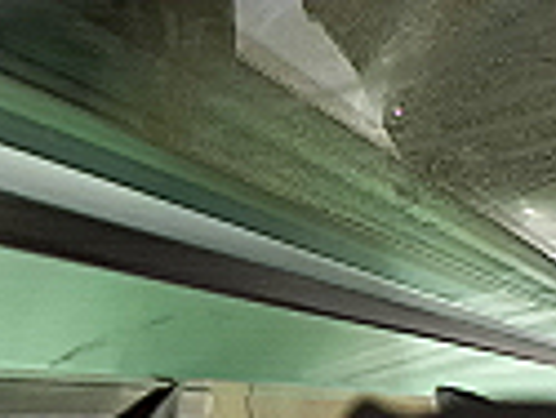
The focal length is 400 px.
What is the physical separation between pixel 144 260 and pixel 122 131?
39 mm

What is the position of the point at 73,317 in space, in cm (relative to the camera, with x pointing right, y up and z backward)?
(-6.0, -3.2, -11.4)

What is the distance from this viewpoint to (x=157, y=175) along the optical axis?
0.392ft

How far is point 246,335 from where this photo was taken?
152 millimetres

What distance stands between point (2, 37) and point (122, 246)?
63mm

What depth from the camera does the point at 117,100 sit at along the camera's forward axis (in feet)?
0.378

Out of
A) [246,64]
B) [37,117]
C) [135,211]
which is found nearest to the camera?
[37,117]

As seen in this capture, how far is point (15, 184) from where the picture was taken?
0.340 ft

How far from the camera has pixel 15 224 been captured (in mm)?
100

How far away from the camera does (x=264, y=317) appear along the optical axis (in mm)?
149

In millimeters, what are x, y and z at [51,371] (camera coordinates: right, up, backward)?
(-70, -50, -119)

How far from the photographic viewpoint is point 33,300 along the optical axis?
0.347ft

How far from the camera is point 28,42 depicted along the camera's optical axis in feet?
0.332

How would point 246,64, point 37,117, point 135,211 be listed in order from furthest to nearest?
point 246,64 → point 135,211 → point 37,117

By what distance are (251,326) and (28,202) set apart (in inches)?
3.39

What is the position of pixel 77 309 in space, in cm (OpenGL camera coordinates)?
(-5.8, -2.9, -11.3)

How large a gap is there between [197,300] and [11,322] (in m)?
0.053

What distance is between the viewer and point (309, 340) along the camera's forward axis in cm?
16.7

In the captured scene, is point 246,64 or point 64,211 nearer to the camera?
point 64,211

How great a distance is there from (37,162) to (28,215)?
1.5 centimetres

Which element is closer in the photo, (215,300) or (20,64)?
(20,64)

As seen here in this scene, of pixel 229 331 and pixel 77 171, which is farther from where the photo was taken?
pixel 229 331

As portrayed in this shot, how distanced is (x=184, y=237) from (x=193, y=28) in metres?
0.068
